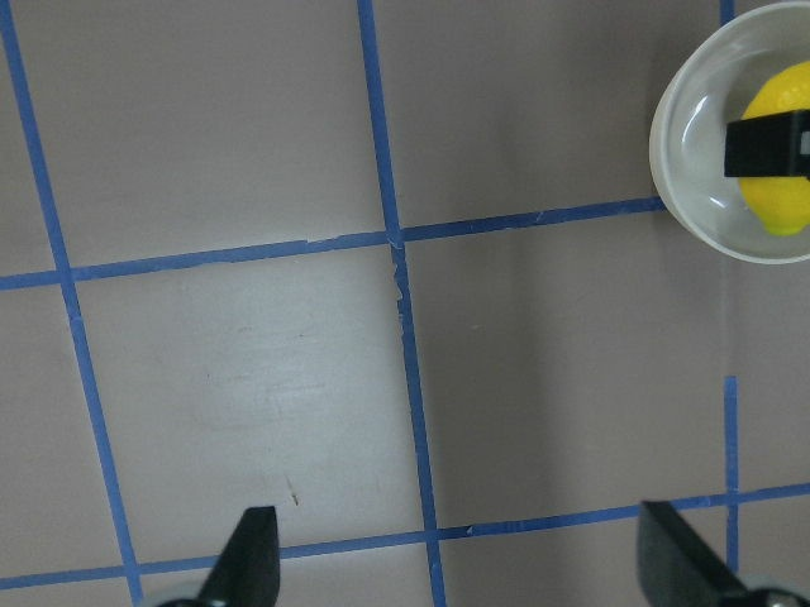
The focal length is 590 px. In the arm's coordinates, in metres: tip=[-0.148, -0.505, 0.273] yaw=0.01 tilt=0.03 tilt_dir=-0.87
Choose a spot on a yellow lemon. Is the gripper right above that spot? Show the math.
Yellow lemon: at (777, 201)
Where the gripper would land: (420, 331)
Offset right in the image ≈ 0.216 m
Offset up in the image ≈ 0.088 m
Image right, in the arm's axes = (cos(yaw), sin(yaw)) = (cos(0.01), sin(0.01)) = (1.000, 0.010)
Image up, in the arm's axes = (-sin(yaw), cos(yaw)) = (-0.010, 1.000)
Move = offset right × image right + offset up × image up = 0.216 × (1.000, 0.010) + 0.088 × (-0.010, 1.000) = (0.215, 0.090) m
Target = tip + move = (-0.148, -0.505) + (0.215, 0.090) = (0.067, -0.415) m
Distance to move = √(0.215² + 0.090²) = 0.233 m
Lined up (within 0.02 m)? 0.233 ≥ 0.02, so no
